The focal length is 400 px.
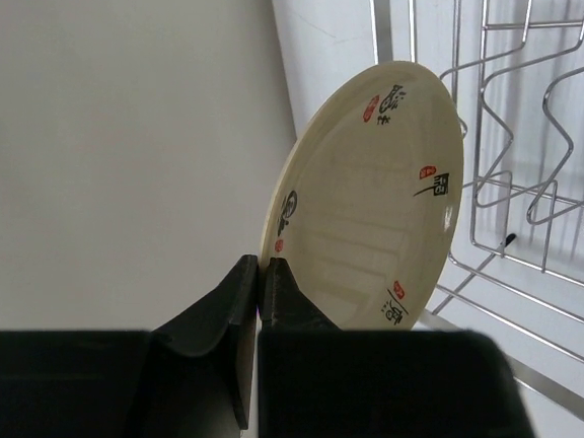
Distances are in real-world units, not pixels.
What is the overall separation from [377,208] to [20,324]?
413mm

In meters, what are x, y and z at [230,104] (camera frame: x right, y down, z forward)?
(-0.074, -0.138, 0.480)

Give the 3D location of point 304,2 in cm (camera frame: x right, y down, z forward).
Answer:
(1.3, -22.9, 42.0)

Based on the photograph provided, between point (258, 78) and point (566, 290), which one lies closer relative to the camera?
point (566, 290)

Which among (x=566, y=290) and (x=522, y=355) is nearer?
(x=566, y=290)

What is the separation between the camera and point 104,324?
0.461 meters

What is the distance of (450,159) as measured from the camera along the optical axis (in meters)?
0.186

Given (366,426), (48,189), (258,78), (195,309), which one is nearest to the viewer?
(366,426)

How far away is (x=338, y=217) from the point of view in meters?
0.162

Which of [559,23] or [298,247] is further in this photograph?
[559,23]

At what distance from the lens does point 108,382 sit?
0.102ft

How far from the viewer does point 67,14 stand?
35.4 cm

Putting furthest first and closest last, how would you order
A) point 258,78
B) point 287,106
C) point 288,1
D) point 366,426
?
1. point 287,106
2. point 258,78
3. point 288,1
4. point 366,426

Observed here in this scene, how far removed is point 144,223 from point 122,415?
455mm

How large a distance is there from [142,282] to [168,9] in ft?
1.006

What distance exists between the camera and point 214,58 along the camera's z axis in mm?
450

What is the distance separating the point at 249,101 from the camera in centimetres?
49.4

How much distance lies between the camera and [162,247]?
0.479 metres

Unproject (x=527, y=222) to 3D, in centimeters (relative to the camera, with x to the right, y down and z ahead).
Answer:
(18.9, 0.3, 32.3)

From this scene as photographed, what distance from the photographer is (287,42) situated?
1.547 ft

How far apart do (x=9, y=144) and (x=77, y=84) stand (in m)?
0.083

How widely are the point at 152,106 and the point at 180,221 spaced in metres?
0.138

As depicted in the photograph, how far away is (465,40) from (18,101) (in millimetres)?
381
